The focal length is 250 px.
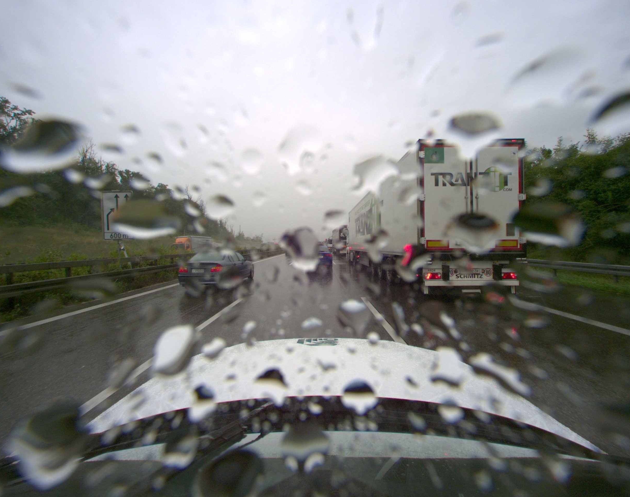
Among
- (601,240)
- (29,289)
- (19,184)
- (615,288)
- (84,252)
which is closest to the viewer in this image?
(29,289)

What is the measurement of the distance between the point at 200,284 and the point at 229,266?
0.98 meters

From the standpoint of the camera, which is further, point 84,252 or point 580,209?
point 580,209

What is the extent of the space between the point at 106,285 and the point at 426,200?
10.5 m

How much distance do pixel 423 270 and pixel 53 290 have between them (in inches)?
399

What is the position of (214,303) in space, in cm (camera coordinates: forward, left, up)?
(781, 308, -167)

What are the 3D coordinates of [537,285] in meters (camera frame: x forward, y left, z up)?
(5.78, -5.10, -0.84)

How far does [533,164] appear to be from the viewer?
5870 millimetres

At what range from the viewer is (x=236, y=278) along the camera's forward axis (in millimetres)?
9153

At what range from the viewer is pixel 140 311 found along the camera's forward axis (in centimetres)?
1049

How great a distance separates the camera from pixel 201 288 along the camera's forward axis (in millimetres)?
7890

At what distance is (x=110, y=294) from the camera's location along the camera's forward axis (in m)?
8.44

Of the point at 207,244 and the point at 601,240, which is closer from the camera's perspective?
the point at 207,244

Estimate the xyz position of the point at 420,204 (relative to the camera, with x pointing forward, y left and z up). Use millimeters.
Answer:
(6087, -2569, 1066)

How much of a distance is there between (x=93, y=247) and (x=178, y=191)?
3.92 metres

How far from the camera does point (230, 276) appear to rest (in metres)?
8.68

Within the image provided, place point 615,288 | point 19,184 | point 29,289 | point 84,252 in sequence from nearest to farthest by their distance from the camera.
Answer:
point 29,289 → point 615,288 → point 84,252 → point 19,184

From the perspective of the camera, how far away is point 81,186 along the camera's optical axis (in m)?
9.70

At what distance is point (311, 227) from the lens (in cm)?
1508

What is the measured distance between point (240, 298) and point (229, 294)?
0.93 metres

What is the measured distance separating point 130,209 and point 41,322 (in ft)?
20.5

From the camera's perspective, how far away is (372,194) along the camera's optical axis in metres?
11.2
